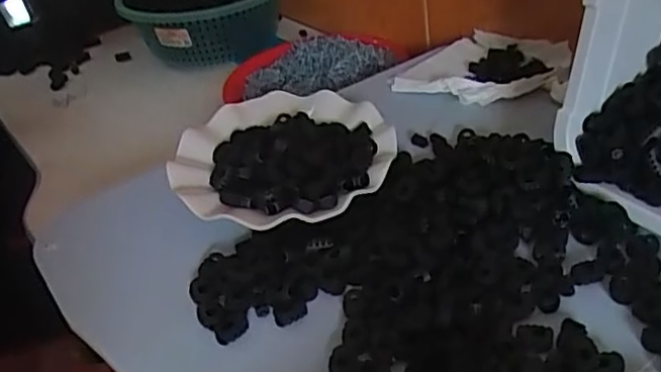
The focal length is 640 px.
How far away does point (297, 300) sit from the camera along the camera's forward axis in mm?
426

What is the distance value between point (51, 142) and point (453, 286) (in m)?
0.645

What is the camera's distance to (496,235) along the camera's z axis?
43.3cm

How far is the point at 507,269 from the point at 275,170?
0.624 feet

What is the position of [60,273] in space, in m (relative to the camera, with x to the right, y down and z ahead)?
(-0.197, 0.064, 0.491)

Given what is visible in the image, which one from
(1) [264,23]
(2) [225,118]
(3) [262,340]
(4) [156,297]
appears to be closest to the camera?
(3) [262,340]

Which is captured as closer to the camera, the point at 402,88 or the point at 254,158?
the point at 254,158

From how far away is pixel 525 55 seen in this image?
629 millimetres

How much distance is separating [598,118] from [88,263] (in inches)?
15.54

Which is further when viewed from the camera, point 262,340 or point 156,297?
point 156,297

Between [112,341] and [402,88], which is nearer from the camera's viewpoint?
[112,341]

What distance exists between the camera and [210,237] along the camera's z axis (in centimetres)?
48.5

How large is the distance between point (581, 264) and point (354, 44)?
1.666ft

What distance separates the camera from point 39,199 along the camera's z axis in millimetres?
745

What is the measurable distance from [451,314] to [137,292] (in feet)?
0.728

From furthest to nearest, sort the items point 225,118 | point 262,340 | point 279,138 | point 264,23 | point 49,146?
1. point 264,23
2. point 49,146
3. point 225,118
4. point 279,138
5. point 262,340

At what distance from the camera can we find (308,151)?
49.5cm

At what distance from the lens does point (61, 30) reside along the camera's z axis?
1.389m

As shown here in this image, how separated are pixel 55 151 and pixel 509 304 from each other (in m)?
0.651

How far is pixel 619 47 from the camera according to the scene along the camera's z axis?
0.426 metres

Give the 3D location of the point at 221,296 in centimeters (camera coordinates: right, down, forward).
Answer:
(-7.2, 7.4, 43.9)

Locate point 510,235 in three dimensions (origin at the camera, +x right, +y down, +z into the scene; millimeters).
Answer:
(126, 34, 435)

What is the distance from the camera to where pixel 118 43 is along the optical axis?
1.087 meters
